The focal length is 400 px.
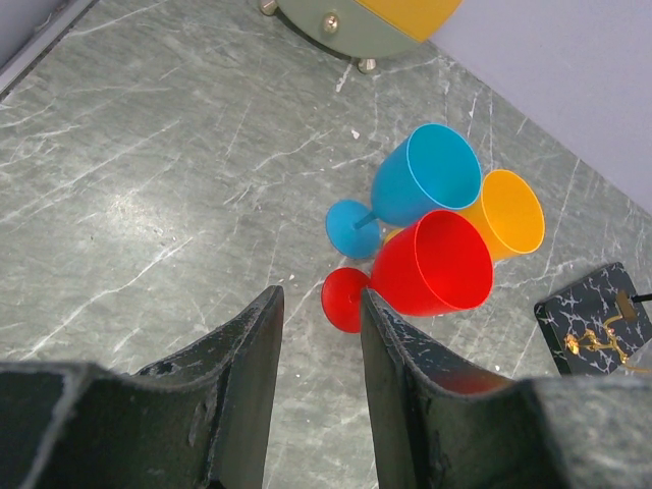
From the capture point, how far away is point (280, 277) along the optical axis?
1.391 ft

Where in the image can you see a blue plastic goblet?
(422, 174)

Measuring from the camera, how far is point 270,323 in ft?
0.383

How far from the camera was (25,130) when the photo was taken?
35.4 centimetres

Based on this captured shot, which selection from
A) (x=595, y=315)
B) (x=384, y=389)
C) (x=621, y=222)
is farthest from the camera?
(x=621, y=222)

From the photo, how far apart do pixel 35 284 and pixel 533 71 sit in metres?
0.756

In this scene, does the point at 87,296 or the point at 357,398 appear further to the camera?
the point at 357,398

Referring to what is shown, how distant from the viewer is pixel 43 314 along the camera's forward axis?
12.66 inches

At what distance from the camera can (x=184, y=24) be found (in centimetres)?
46.1

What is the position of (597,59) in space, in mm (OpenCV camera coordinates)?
(428, -295, 619)

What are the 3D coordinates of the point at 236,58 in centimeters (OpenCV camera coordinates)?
(-10.7, -22.8, 48.0)

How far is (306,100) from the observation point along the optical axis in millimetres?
509

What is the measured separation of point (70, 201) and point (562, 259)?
69.9 cm

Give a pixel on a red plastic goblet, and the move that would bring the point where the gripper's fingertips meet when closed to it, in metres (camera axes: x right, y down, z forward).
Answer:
(432, 263), offset (0.101, -0.003, 0.229)

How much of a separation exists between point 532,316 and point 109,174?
0.577 meters

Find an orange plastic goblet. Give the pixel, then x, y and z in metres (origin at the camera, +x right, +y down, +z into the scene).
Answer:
[506,212], at (0.189, -0.036, 0.414)

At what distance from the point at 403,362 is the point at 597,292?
0.709 m

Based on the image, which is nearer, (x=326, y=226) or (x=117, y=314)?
(x=117, y=314)

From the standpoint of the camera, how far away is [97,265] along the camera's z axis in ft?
1.146

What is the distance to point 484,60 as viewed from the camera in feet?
2.215
